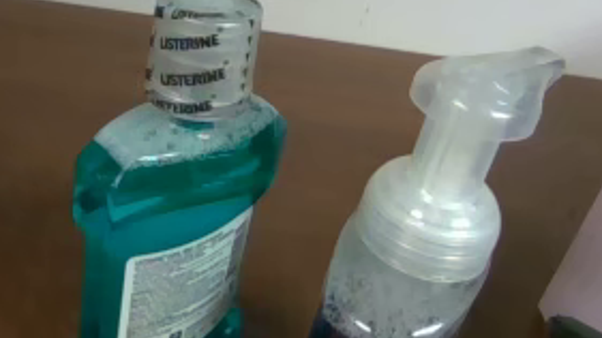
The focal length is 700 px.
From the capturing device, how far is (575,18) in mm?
639

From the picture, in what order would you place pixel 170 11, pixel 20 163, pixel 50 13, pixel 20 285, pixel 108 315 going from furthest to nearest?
1. pixel 50 13
2. pixel 20 163
3. pixel 20 285
4. pixel 108 315
5. pixel 170 11

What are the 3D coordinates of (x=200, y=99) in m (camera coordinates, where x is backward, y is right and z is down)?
(-0.200, -0.030, -0.020)

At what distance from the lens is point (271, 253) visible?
0.38 metres

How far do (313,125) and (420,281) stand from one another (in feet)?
0.99

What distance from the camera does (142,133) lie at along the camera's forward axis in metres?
0.20

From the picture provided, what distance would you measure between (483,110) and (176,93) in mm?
85

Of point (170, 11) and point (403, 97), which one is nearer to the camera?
point (170, 11)

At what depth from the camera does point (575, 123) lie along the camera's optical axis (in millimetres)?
586

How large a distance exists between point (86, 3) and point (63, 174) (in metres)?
0.26

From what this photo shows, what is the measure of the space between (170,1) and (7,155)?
0.815 ft

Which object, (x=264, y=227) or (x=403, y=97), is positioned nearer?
(x=264, y=227)

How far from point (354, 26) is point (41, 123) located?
1.006 feet

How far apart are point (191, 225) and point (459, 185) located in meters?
0.08

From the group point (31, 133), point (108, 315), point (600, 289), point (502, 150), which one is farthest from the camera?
point (502, 150)

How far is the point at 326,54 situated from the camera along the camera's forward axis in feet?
1.98

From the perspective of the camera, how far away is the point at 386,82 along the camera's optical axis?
0.58 meters

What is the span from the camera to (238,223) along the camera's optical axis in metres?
0.24

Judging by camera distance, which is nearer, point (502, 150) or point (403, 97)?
point (502, 150)

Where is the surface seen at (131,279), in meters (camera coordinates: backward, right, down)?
(-0.218, -0.054, 0.035)

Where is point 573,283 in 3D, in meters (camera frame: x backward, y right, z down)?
(-0.361, 0.129, 0.054)

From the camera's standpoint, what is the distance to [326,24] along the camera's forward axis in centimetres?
62.3

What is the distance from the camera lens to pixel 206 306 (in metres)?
0.25
